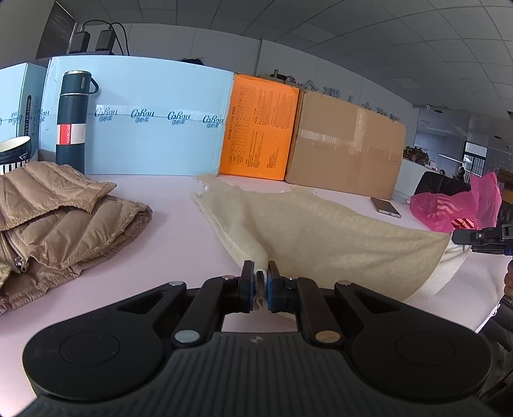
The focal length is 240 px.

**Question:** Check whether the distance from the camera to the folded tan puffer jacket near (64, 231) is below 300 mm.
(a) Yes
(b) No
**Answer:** (a)

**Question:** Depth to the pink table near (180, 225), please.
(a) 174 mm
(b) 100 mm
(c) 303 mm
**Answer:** (c)

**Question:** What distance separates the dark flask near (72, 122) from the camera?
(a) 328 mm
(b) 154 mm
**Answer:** (a)

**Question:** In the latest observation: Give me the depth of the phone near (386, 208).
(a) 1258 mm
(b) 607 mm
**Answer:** (b)

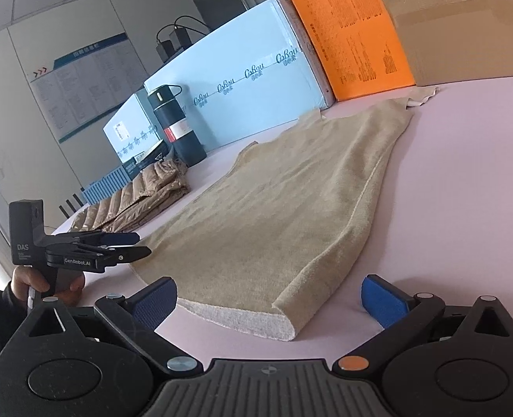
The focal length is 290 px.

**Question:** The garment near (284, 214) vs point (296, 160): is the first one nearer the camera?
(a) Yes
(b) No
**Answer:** (a)

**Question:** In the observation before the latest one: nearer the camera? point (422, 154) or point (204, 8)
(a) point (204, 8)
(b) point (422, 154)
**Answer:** (a)

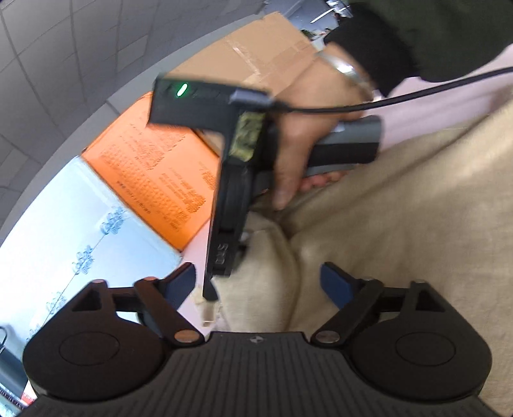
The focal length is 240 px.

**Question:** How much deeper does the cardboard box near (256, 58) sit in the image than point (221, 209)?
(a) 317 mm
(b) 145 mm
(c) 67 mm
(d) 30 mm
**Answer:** (a)

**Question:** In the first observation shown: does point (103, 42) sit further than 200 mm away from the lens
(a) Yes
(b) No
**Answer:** (a)

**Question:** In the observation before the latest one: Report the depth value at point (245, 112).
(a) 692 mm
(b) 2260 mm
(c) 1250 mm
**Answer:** (a)

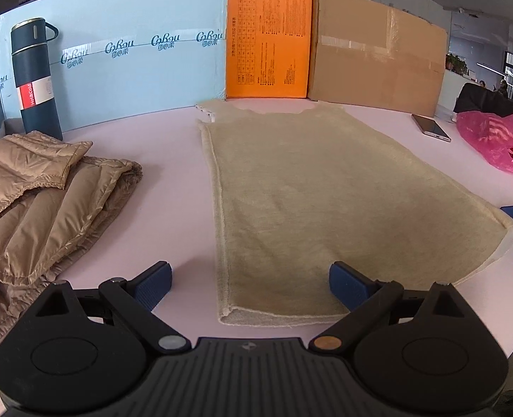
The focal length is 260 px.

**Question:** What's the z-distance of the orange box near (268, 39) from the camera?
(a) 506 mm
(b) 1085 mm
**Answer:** (a)

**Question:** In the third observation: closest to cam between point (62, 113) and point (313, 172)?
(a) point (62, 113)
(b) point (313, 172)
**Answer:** (b)

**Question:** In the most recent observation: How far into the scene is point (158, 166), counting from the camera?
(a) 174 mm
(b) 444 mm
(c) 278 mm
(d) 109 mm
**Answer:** (c)

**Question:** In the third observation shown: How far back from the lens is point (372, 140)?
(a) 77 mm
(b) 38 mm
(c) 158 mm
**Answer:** (c)

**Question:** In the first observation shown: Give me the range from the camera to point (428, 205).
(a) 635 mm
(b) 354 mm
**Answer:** (a)

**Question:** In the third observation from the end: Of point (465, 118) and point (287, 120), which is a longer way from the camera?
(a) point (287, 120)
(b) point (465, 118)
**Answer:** (a)

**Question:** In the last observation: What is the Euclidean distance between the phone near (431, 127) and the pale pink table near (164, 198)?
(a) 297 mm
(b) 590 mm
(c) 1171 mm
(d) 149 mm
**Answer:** (b)

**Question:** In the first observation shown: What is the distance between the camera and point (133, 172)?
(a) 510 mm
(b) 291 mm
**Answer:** (a)

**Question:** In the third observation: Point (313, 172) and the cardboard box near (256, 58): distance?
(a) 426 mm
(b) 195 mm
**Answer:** (a)

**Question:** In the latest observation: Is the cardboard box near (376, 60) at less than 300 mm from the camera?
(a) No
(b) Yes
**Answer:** (a)

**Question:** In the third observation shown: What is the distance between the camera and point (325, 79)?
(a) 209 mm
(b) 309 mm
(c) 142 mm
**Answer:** (c)

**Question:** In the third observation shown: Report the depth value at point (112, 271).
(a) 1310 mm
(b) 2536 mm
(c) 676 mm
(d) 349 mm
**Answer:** (d)

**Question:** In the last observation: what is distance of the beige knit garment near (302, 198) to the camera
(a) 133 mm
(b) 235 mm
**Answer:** (b)

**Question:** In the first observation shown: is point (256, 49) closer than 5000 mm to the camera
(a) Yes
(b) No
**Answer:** (a)

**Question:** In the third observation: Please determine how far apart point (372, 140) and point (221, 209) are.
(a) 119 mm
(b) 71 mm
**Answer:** (a)

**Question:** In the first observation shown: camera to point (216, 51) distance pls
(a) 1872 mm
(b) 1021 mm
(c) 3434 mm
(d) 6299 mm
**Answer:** (c)

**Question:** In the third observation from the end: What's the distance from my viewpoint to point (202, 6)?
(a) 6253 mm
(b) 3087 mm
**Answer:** (b)

